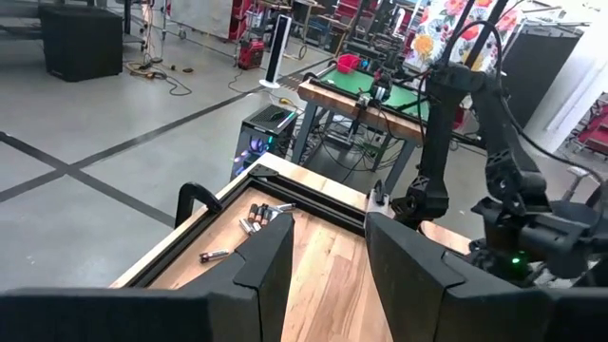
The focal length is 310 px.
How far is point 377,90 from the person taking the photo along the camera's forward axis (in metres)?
1.532

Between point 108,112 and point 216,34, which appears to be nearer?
point 108,112

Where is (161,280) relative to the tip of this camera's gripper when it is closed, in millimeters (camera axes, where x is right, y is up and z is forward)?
(-230, -144, 354)

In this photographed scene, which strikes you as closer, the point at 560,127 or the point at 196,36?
the point at 560,127

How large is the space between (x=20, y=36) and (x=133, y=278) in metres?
3.762

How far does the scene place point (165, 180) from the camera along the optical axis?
6.588 ft

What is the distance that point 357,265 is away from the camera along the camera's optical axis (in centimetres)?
61.5

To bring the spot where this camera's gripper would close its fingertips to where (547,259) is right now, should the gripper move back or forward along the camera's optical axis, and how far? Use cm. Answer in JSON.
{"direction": "forward", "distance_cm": 30.1}

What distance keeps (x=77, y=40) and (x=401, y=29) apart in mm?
3272

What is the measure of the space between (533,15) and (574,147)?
8.700ft

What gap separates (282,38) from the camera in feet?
12.364

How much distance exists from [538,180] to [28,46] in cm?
439.1

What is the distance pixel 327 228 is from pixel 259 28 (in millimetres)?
4915

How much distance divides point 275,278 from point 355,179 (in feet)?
8.116

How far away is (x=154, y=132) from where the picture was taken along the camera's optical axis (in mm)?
2464

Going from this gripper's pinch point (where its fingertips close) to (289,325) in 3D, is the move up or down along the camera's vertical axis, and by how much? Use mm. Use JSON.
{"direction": "down", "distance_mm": 211}

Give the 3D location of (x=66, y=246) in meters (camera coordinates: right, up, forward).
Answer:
(-1.110, -0.338, 1.408)

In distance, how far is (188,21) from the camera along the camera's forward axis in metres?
4.640

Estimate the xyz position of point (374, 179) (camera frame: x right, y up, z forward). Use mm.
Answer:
(582, -47, 2603)

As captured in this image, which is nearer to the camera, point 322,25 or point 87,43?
point 87,43

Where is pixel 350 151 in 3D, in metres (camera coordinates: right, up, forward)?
(0.408, 0.203, 2.848)

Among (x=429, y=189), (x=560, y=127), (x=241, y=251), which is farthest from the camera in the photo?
(x=560, y=127)

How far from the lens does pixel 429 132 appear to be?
0.622 meters

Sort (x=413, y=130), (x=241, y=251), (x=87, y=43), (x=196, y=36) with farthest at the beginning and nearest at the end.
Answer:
(x=196, y=36), (x=87, y=43), (x=413, y=130), (x=241, y=251)

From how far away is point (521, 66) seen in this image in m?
3.731

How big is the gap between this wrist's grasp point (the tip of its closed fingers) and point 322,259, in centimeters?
51.4

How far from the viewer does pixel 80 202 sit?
1.648 metres
